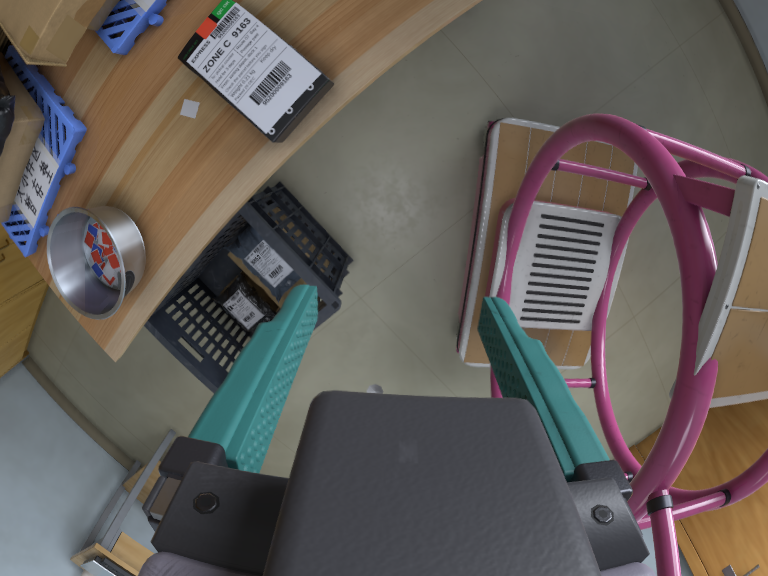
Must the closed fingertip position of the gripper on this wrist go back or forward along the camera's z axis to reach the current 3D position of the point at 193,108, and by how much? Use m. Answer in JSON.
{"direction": "forward", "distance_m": 0.270}

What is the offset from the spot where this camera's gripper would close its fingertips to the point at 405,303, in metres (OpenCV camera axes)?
(0.070, 0.047, 1.194)

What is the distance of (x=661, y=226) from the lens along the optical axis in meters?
1.21

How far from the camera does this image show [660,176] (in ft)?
1.17

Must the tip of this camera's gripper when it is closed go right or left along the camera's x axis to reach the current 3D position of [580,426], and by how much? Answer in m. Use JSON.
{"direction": "right", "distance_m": 0.045}

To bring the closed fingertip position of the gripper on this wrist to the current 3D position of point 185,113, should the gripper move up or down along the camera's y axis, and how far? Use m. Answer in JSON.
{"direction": "up", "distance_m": 0.251}

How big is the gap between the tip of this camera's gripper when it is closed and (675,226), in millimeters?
364

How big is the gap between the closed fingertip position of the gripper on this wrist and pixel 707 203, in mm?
361

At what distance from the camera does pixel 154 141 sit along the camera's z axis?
456 mm

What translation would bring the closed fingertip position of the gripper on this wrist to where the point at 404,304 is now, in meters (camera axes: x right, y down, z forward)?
(0.067, 0.050, 1.196)

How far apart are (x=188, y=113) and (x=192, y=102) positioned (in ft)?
0.05

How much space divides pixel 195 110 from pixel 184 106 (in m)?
0.02

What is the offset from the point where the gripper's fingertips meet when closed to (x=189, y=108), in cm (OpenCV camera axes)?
(-27.5, -25.7, 27.0)

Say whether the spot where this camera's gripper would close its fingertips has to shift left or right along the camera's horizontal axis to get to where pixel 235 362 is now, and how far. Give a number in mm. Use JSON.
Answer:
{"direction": "left", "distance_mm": 51}

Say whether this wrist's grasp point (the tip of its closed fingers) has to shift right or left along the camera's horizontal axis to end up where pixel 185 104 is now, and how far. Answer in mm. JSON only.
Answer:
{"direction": "left", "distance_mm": 282}

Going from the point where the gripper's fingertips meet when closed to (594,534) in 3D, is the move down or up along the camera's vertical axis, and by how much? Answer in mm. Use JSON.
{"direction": "down", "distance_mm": 32}

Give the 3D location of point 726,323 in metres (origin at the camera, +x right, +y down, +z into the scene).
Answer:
(0.333, 0.035, 0.264)

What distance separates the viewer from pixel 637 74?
1.00 metres

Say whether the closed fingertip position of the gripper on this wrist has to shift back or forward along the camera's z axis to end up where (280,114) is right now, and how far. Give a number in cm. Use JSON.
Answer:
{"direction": "forward", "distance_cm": 23.8}

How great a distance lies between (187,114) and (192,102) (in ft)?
0.06
